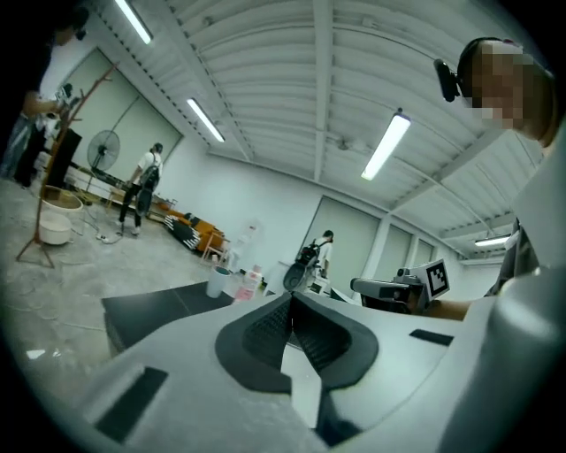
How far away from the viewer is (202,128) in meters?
2.875

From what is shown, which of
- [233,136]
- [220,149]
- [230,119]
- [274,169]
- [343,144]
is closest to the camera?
[343,144]

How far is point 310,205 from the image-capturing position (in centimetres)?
320.6

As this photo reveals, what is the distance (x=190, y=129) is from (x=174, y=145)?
0.652 m

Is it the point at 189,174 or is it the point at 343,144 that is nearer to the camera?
the point at 343,144

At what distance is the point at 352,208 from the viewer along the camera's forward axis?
3113 millimetres

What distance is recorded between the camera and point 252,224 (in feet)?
9.831

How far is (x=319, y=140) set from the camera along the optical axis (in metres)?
1.815

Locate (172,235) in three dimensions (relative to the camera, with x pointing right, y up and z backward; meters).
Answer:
(-2.887, -0.222, -2.719)

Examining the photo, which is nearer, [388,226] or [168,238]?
[168,238]

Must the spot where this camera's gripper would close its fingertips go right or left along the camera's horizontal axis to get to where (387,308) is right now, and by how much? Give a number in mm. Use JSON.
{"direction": "right", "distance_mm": 187}

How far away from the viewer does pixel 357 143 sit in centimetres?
147.4

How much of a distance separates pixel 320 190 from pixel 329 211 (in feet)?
1.913

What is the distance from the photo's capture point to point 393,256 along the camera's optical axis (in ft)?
9.038

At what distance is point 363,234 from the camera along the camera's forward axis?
2958mm

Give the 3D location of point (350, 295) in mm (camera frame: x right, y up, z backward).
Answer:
(1443, -1595, -2725)

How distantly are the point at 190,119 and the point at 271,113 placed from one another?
8.897 feet

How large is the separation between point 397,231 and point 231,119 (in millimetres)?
4611

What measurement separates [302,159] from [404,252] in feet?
11.109

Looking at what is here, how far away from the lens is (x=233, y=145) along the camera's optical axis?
10.823 feet

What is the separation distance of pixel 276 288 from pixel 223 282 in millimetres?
2083

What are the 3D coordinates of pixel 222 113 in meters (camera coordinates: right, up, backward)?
(-1.257, 2.175, -1.958)

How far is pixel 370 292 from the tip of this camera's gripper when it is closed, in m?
0.181

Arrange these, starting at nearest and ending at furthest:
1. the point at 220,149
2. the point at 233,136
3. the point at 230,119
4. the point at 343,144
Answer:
the point at 343,144, the point at 230,119, the point at 233,136, the point at 220,149

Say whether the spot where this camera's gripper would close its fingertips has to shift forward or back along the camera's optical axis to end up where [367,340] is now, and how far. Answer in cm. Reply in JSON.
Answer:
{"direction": "back", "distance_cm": 5.4}

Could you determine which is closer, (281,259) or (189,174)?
(281,259)

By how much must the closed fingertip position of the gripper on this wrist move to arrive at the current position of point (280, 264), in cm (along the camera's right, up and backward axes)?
(-14.2, -65.9, -232.9)
